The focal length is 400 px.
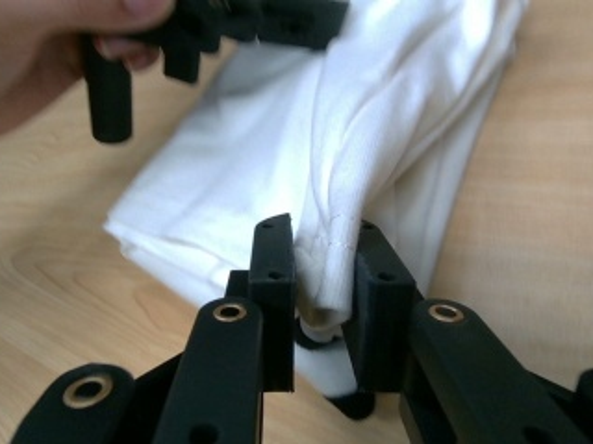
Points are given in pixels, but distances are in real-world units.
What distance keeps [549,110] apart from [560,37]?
40mm

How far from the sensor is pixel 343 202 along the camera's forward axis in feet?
0.30

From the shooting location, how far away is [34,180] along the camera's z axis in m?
0.34

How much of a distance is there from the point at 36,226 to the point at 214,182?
0.608 feet

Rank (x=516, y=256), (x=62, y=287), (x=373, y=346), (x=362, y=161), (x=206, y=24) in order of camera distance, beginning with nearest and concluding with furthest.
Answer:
1. (x=373, y=346)
2. (x=362, y=161)
3. (x=516, y=256)
4. (x=206, y=24)
5. (x=62, y=287)

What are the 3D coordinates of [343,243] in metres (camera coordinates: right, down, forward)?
(0.010, 0.005, 0.087)

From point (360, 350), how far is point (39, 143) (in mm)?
427

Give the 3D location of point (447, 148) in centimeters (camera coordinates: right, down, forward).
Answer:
(5.2, -2.5, 14.1)

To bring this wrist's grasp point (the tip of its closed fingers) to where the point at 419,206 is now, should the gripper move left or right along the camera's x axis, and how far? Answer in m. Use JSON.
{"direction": "right", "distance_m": 0.035}

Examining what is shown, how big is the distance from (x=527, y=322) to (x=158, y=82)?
1.058ft

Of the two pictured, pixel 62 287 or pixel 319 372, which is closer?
pixel 319 372

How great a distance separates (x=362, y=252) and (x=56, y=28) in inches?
5.74

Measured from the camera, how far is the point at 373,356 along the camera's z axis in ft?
0.25

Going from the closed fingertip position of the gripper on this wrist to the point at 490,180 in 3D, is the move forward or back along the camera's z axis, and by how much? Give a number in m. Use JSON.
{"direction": "forward", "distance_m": 0.029}

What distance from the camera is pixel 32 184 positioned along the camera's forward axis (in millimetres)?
336

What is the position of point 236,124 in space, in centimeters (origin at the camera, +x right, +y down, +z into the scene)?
(-2.9, -4.6, 19.0)

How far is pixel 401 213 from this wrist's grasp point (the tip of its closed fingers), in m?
0.03

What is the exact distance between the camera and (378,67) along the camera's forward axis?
12.1 centimetres

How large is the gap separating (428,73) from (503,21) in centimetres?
5.2

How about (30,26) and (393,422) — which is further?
(30,26)

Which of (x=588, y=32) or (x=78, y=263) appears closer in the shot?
(x=588, y=32)

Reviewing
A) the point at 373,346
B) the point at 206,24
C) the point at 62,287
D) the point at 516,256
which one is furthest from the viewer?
the point at 62,287

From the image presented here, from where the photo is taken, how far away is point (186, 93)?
295mm

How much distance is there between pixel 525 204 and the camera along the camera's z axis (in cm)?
13.2

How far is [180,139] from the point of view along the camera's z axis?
21.1 cm

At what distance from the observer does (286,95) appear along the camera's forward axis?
177 millimetres

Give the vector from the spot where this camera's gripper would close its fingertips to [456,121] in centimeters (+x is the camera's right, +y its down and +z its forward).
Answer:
(5.4, -4.2, 3.4)
